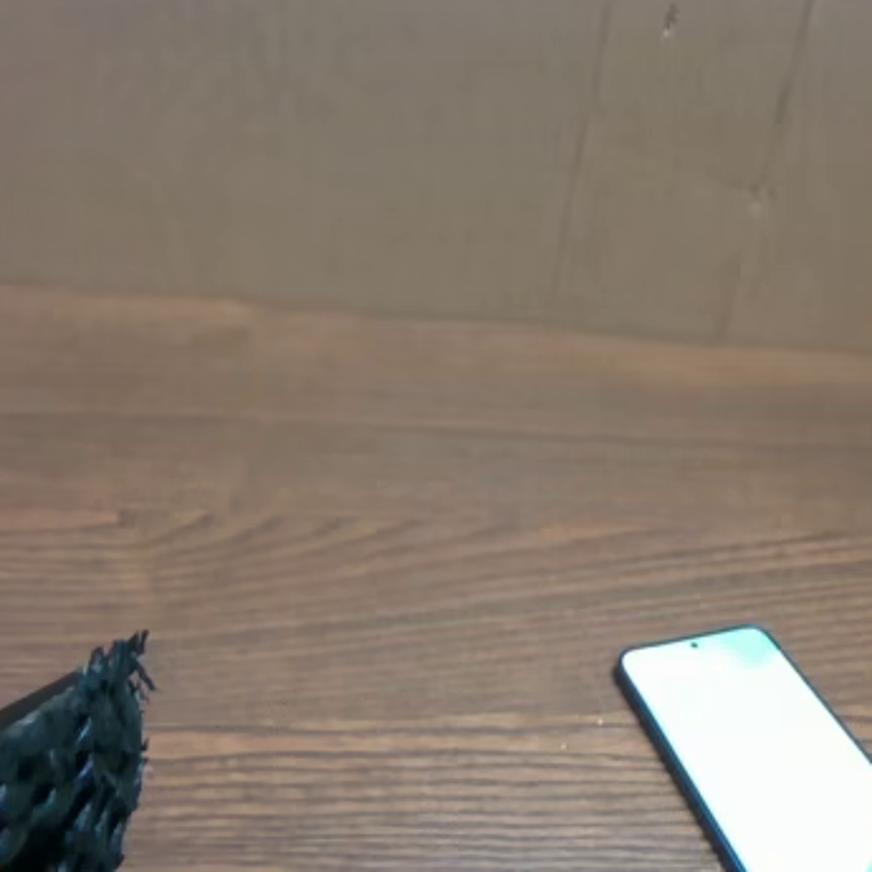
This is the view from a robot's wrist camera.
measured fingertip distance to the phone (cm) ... 24
